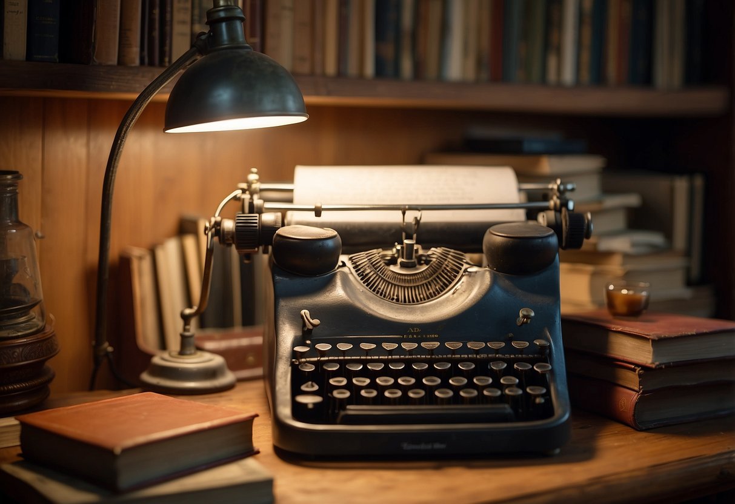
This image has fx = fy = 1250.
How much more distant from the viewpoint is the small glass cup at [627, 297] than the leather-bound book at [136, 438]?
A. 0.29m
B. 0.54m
A
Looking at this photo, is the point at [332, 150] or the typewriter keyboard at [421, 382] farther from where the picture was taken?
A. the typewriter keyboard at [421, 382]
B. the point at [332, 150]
B
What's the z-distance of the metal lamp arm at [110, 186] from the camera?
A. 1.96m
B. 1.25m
B
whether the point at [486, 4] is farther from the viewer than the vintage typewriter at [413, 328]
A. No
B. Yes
B
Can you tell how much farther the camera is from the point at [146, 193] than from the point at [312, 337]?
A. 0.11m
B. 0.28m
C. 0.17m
B
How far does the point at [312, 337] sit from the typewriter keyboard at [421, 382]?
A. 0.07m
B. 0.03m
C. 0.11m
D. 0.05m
C
